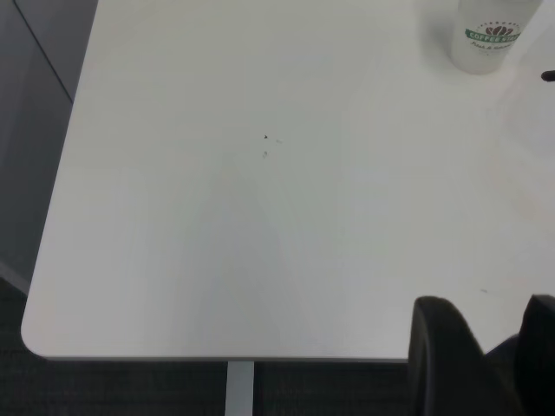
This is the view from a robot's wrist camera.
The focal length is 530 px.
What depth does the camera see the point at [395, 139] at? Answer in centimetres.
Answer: About 57.9 centimetres.
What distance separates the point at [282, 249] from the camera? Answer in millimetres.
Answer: About 523 millimetres.
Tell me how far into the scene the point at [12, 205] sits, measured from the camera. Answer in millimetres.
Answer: About 892 millimetres.
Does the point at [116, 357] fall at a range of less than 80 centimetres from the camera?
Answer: Yep.
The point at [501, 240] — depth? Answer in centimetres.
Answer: About 52.2 centimetres.
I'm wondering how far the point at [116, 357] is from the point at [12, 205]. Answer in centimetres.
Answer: About 52.8 centimetres.
